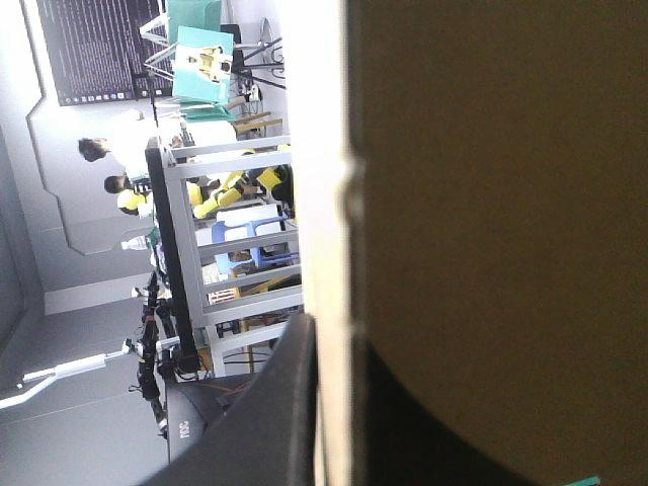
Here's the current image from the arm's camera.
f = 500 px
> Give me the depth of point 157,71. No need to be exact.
~2.7 m
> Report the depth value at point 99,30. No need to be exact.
~4.1 m
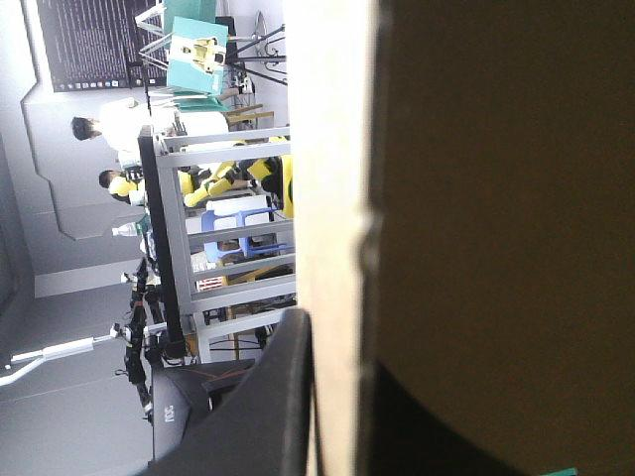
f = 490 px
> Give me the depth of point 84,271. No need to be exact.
~4.5 m
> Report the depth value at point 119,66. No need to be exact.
~4.2 m
